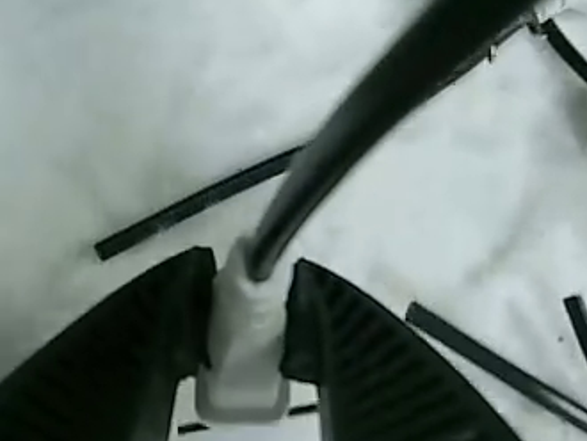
What depth does the camera see the spot at (257, 120) at?
(A) 44.3 cm
(B) 96.2 cm
(C) 20.4 cm
C
in the picture how much farther away the spot at (280, 54) is than the spot at (433, 397)
(A) 6.3 cm
(B) 11.1 cm
B
What is the distance between the camera and the spot at (52, 242)?
(A) 54.1 cm
(B) 18.6 cm
(C) 31.8 cm
(D) 10.9 cm
B
Estimate the distance from the camera to the spot at (500, 6).
(A) 3.4 cm
(B) 6.0 cm
B
How far away from the viewer does the spot at (474, 248) sit?
(A) 11.6 cm
(B) 6.7 cm
(C) 20.2 cm
C
